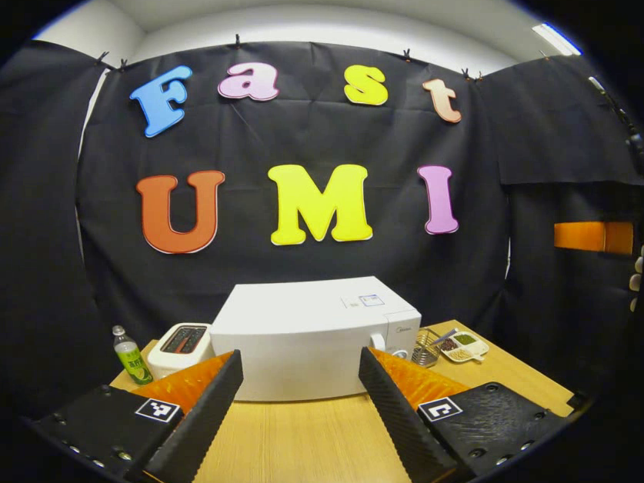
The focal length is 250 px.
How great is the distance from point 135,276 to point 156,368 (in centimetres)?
44.3

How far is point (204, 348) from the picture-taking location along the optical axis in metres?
0.420

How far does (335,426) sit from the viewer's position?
1.158 feet

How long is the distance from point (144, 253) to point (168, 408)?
2.553 ft

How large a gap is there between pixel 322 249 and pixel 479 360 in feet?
2.107

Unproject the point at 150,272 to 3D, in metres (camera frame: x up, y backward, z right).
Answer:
(-0.115, -0.651, -0.553)

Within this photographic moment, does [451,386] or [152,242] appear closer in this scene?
[451,386]

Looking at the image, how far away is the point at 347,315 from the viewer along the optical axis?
1.414 feet

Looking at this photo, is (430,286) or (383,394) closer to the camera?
(383,394)

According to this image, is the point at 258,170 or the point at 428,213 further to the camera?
the point at 428,213

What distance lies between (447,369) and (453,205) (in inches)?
26.96

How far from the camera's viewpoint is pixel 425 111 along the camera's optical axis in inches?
33.08

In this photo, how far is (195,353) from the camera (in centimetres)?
39.9

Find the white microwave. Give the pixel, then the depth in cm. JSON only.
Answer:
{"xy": [308, 333], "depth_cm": 39.1}

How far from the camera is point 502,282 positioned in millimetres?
925

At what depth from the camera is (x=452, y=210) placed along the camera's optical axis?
0.880 m

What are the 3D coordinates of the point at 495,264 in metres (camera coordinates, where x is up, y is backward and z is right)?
(-0.113, -0.913, 0.789)

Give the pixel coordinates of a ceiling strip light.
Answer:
[555, 38]

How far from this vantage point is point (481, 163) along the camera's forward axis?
0.875 metres
